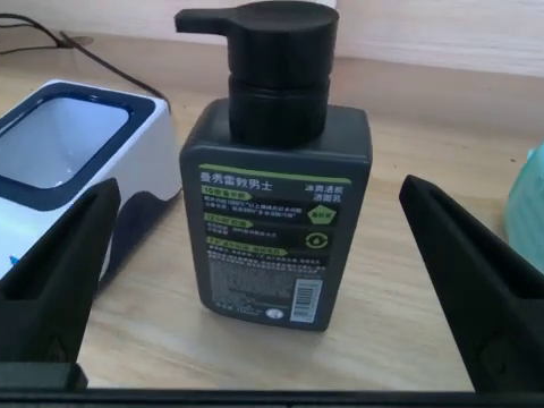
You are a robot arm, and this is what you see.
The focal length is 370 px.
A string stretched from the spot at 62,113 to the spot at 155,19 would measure 12.1 inches.
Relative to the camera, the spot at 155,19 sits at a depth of 17.9 inches.
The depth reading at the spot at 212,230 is 5.1 inches.
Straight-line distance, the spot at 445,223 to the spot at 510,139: 10.3 inches.
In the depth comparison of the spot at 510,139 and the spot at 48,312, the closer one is the spot at 48,312.
